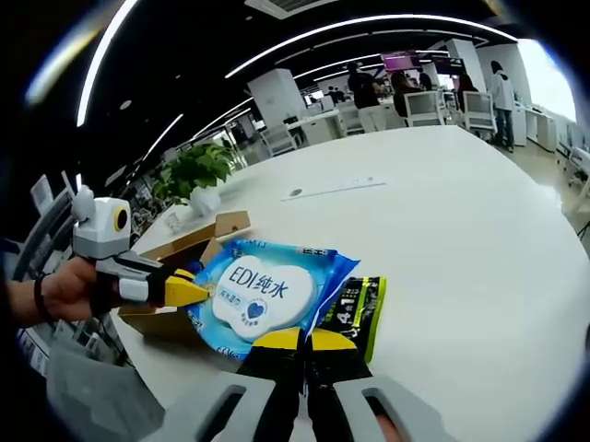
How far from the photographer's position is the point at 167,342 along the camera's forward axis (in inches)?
10.70

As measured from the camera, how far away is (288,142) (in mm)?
3092

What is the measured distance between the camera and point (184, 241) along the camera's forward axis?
19.93 inches

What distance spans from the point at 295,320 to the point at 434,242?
236mm

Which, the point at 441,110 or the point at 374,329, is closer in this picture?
the point at 374,329

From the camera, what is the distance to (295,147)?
3076 mm

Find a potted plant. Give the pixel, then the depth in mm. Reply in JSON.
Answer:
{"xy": [195, 175], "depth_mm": 645}

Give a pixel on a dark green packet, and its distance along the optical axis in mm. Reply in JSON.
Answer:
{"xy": [358, 309], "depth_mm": 214}

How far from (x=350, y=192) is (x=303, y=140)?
3.182m

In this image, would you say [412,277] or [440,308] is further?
[412,277]

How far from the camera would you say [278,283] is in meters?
0.148

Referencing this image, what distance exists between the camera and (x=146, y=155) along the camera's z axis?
417.5 centimetres

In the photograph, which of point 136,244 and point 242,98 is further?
point 242,98

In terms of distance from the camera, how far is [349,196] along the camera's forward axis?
0.429 meters

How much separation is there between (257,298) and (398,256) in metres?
0.203

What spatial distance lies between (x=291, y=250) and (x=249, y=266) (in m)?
0.045

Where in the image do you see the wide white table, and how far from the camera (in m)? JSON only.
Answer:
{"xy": [461, 212], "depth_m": 0.257}

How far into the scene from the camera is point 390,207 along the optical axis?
344 mm

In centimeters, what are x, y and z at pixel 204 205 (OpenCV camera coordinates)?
(-42.2, -13.2, 74.3)

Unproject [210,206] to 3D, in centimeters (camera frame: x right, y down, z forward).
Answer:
(-39.9, -12.9, 76.2)

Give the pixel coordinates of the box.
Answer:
(189, 241)

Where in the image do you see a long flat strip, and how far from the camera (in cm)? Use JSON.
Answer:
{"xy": [334, 190], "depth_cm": 48.0}
